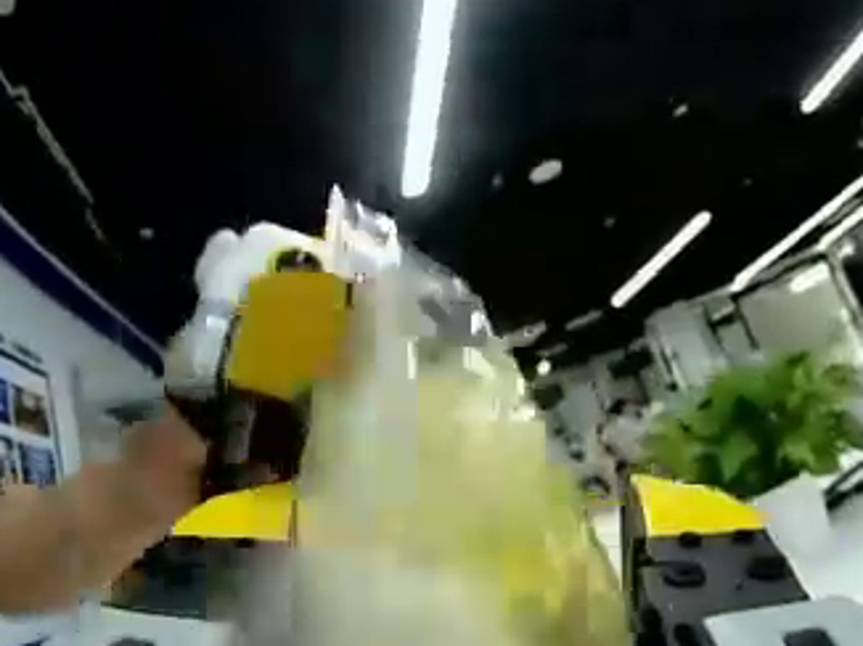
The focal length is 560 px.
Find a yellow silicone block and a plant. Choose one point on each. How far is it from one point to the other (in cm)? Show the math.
Yellow silicone block: pixel (292, 311), depth: about 11.8 cm
Plant: pixel (774, 422), depth: about 64.8 cm
Offset in the image plane: about 50.9 cm
Depth offset = 64.8 - 11.8 = 53.0 cm
Straight-line distance = sqrt(offset in the image plane^2 + depth offset^2) = sqrt(50.9^2 + 53.0^2) = 73.5 cm
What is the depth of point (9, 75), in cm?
169.3
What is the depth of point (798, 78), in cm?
328.9
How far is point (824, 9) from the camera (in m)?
2.693
